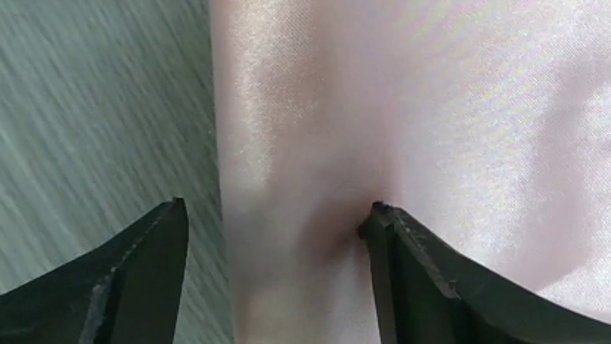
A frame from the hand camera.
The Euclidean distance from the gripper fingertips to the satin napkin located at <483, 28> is 79 mm.
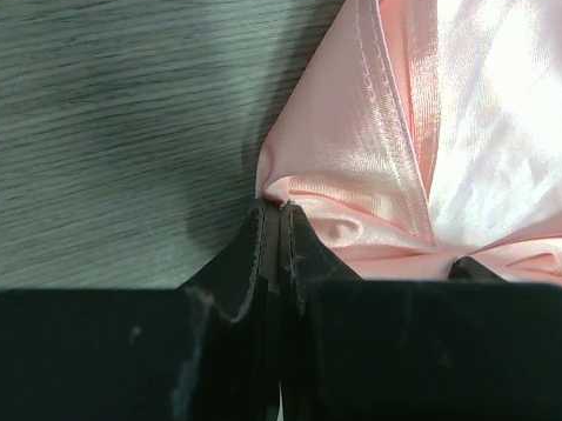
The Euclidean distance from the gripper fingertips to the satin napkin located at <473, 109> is 84 mm.
